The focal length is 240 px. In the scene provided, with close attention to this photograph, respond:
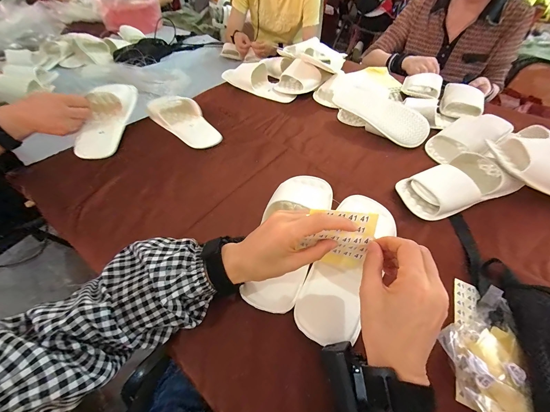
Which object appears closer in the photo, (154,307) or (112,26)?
(154,307)

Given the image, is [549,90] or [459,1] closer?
[459,1]

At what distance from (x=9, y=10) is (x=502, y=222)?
1864 mm

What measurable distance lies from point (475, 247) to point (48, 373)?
56.2cm

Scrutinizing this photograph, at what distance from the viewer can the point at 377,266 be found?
243 millimetres

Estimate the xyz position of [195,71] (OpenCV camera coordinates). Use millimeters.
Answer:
(-325, -547, 958)

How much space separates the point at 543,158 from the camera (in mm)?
397

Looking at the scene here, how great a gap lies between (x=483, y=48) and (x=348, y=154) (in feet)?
2.46

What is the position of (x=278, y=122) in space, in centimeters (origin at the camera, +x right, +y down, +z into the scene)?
(0.8, -21.4, 60.3)

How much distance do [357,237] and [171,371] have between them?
47.2 centimetres

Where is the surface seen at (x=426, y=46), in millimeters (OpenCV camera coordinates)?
(566, -597, 881)

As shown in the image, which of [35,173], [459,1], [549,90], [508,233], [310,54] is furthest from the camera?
[549,90]

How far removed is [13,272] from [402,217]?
1512 mm

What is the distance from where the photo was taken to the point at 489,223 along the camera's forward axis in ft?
1.38

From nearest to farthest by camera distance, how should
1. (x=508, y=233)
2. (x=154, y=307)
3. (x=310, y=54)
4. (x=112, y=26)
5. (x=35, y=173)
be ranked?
(x=154, y=307)
(x=508, y=233)
(x=35, y=173)
(x=310, y=54)
(x=112, y=26)

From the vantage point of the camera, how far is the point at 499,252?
0.39m

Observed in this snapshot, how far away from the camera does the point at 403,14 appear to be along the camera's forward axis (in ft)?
2.90

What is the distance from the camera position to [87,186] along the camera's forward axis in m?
0.62

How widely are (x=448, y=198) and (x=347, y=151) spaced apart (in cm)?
22.3

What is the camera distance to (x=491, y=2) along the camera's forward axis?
767 millimetres

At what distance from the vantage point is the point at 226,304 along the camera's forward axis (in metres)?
0.31

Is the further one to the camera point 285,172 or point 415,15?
point 415,15

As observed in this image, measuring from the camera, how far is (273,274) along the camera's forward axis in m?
0.27
